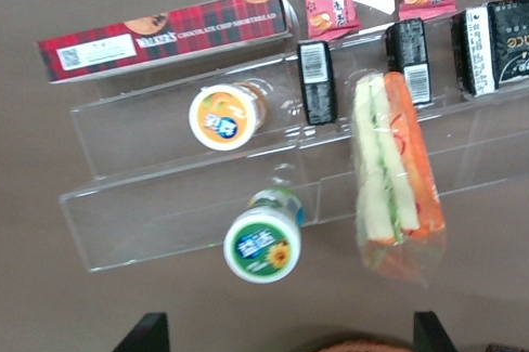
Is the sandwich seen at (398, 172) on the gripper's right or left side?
right
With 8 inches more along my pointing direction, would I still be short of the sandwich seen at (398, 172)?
no
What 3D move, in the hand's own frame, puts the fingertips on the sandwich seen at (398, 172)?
2.5 inches right; 1.4 inches up; 5.9 inches forward
